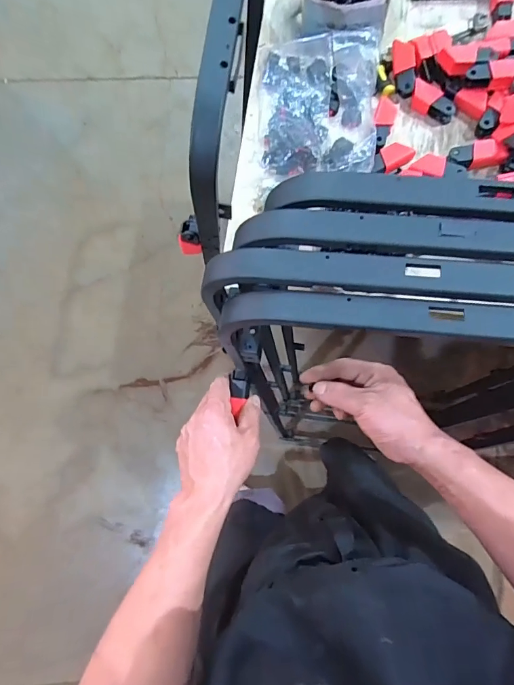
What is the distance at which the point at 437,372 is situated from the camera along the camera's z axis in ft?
4.540

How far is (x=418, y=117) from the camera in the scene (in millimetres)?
694

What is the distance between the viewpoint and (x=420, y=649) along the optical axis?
27.5 cm

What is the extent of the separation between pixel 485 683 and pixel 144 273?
1499mm

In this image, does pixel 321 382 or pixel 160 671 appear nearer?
pixel 160 671

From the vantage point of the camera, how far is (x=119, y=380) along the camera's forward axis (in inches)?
57.41

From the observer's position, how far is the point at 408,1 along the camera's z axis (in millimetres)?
734

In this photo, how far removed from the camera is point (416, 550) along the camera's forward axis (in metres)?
0.461

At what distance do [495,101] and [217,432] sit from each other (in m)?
0.672

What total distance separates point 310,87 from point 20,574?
171.8cm

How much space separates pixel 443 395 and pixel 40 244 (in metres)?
1.581

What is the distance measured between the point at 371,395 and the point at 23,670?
163.3 cm

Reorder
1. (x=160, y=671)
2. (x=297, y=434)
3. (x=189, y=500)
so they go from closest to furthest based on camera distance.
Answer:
(x=160, y=671)
(x=189, y=500)
(x=297, y=434)

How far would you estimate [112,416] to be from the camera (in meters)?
1.460

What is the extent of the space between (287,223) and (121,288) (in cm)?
128.6

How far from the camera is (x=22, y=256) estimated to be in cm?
162.5

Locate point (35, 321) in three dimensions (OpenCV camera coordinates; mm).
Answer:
(-849, -79, 1578)

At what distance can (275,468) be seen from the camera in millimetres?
1361

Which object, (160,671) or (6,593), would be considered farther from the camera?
(6,593)

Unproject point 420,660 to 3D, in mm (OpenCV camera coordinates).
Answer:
(105, 204, 264)

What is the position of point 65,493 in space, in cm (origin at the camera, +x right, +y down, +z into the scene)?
(-64.3, 50.7, 138.2)

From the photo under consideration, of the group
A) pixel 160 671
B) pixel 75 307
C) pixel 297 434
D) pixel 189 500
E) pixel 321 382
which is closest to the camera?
pixel 160 671

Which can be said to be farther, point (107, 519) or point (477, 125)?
point (107, 519)
